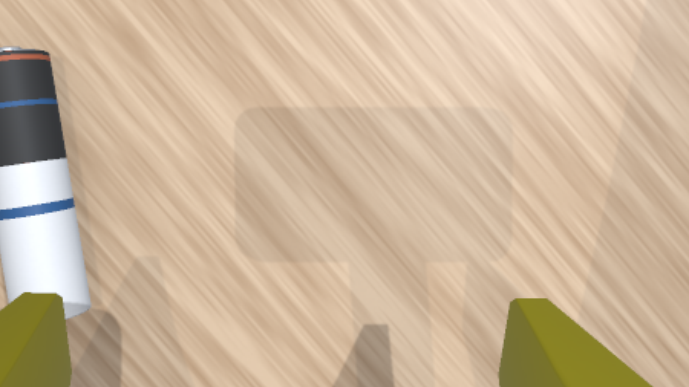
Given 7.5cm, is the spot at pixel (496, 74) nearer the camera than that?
No

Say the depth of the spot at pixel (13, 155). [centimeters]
Roughly 11.9cm from the viewpoint.

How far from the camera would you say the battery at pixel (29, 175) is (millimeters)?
120mm from the camera.

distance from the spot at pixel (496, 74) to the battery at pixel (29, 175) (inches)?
My estimate is 3.6in.

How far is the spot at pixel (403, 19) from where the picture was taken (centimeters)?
The depth is 13.4cm.

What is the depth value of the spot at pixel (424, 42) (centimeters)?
It's roughly 13.5cm from the lens.

